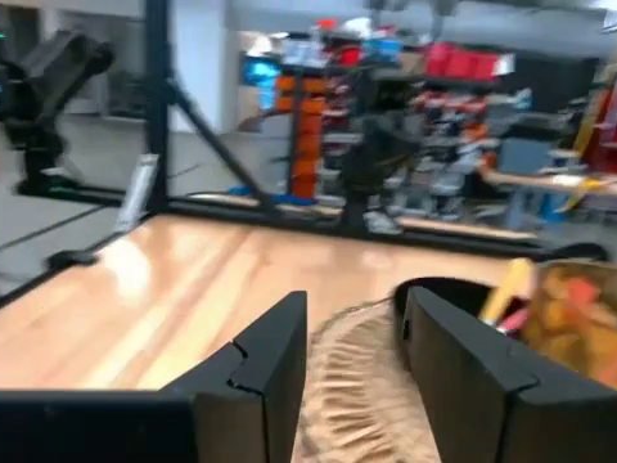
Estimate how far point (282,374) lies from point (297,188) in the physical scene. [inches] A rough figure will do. 108 inches.
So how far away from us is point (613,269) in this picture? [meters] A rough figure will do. 0.24 meters.
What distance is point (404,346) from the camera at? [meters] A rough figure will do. 0.37 meters.
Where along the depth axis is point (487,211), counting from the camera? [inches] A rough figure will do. 141 inches.
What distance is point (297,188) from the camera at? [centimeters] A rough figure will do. 279 centimeters.
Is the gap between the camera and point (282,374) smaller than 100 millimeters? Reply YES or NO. YES.
